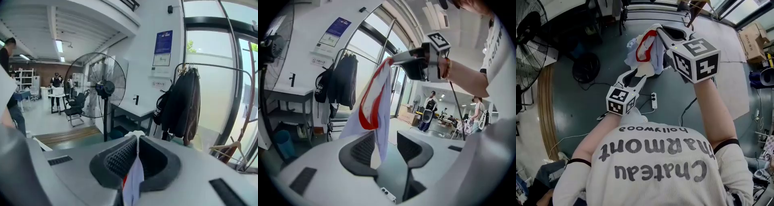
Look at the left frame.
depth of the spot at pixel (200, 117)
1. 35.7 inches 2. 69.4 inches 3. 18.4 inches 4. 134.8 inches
1. 35.7 inches

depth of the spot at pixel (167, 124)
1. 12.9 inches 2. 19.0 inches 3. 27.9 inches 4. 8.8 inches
3. 27.9 inches

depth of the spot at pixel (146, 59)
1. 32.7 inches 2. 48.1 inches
2. 48.1 inches

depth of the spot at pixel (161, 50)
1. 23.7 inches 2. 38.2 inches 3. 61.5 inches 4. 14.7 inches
2. 38.2 inches

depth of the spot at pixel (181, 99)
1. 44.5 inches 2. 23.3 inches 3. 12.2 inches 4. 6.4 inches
2. 23.3 inches

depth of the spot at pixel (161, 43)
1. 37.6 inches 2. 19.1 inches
1. 37.6 inches

